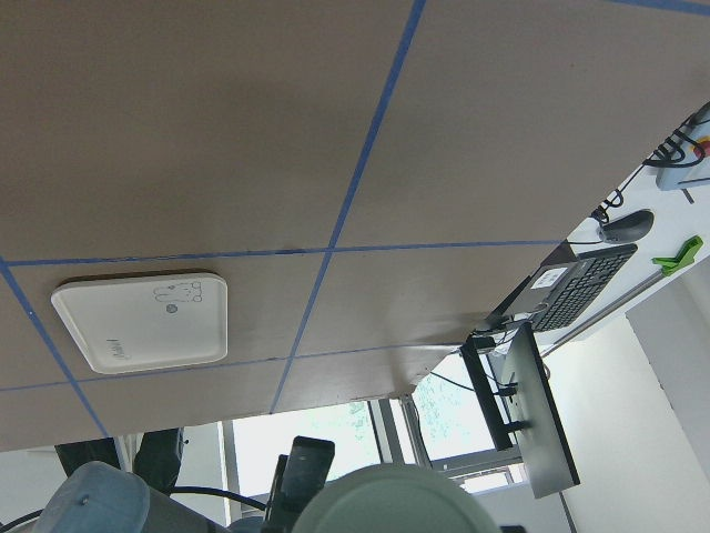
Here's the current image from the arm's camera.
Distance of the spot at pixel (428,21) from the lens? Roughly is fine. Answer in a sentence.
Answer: The scene depth at the spot at pixel (428,21) is 437 millimeters.
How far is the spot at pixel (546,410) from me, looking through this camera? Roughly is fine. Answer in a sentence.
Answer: The distance between the camera and the spot at pixel (546,410) comes out to 999 millimeters.
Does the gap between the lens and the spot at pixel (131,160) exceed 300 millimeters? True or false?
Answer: true
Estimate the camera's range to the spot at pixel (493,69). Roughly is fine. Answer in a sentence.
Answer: The range from the camera to the spot at pixel (493,69) is 498 millimeters.
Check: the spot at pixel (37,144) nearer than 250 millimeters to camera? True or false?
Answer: false
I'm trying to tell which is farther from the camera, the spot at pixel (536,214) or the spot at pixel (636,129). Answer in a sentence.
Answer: Comparing how far the spot at pixel (536,214) and the spot at pixel (636,129) are from the camera, the farther is the spot at pixel (536,214).
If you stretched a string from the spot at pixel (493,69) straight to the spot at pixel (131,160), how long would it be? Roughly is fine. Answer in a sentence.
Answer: From the spot at pixel (493,69) to the spot at pixel (131,160) it is 362 millimeters.
